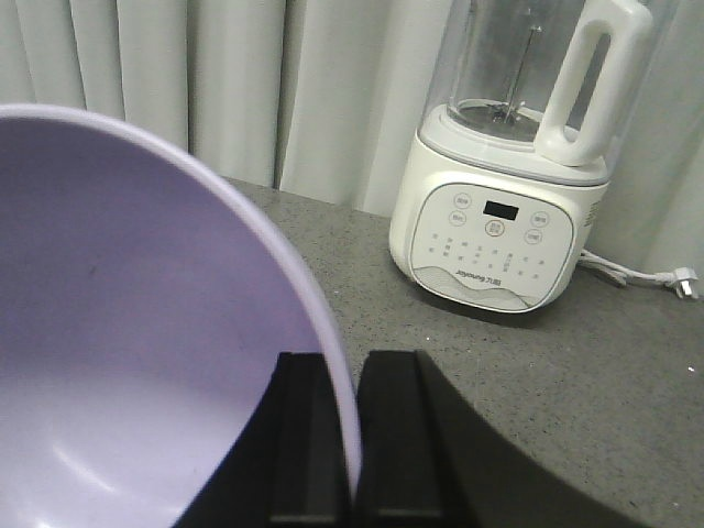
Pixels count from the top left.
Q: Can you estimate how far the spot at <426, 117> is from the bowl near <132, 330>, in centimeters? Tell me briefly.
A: roughly 48.6 centimeters
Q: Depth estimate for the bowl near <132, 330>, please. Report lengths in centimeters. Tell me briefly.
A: 15.4 centimeters or so.
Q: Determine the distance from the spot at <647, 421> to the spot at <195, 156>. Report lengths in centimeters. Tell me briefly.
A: Around 64.9 centimeters, point to point.
